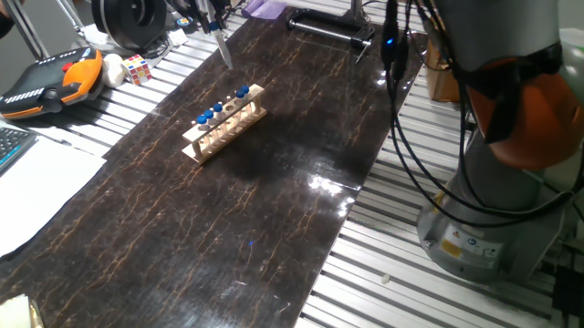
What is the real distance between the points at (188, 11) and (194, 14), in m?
0.013
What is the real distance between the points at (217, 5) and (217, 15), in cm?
2.1
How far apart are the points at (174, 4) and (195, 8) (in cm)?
3.8
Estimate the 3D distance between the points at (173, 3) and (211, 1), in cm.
6.9
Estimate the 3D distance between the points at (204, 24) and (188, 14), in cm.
3.9
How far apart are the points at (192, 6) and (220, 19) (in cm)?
5.8
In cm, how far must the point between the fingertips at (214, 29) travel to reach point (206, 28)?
1.6
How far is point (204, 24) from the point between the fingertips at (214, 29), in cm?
2.2
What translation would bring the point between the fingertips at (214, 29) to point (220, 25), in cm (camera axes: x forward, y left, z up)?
-1.8, -1.4, 0.3
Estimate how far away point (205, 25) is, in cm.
82.3
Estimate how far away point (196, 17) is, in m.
0.796
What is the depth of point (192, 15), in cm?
79.1
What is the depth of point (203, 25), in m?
0.810
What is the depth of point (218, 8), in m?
0.785
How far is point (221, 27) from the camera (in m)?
0.817
